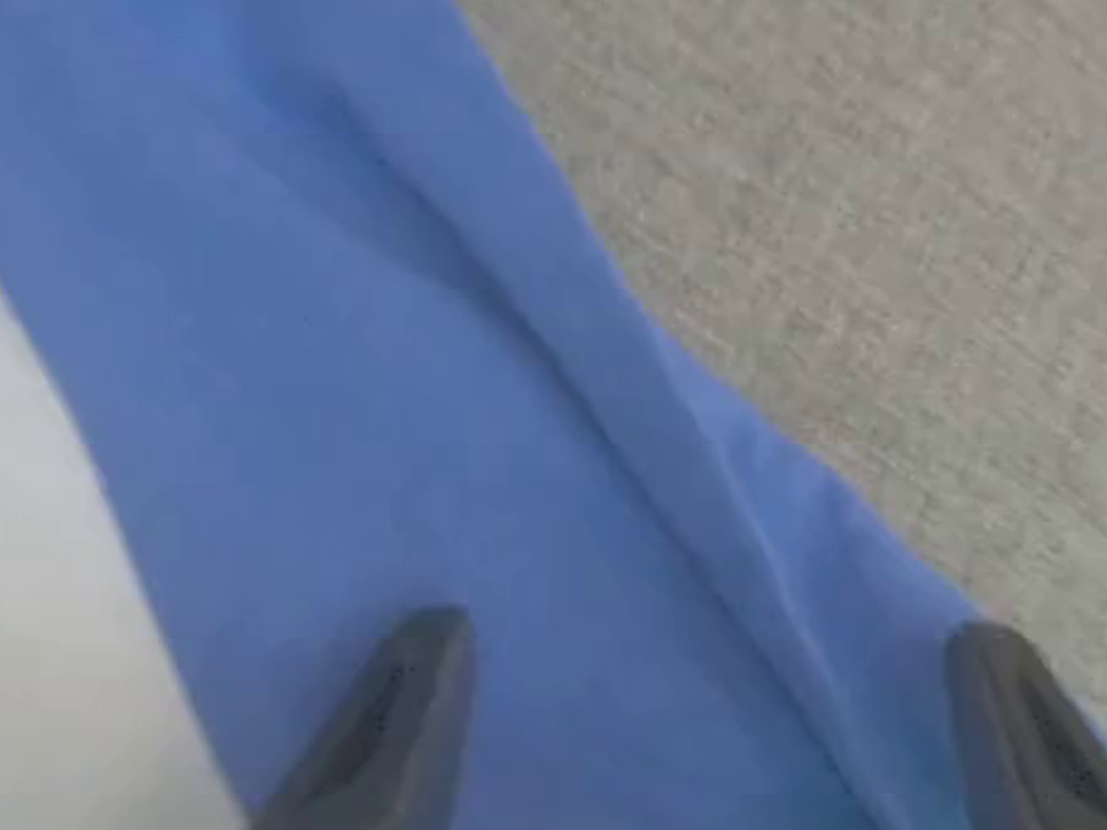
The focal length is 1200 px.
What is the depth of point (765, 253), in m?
0.12
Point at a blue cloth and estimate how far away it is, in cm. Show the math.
Pixel: (399, 416)
Endpoints: (185, 683), (678, 350)
Apparent span = √((678 - 185)² + (683 - 350)²) = 595 px
Real span ≈ 4.9 cm
Depth = focal length × real span / apparent span = 1200 × 4.9 / 595 = 9.9 cm
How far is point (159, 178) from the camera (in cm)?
9.6
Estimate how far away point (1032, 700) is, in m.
0.10
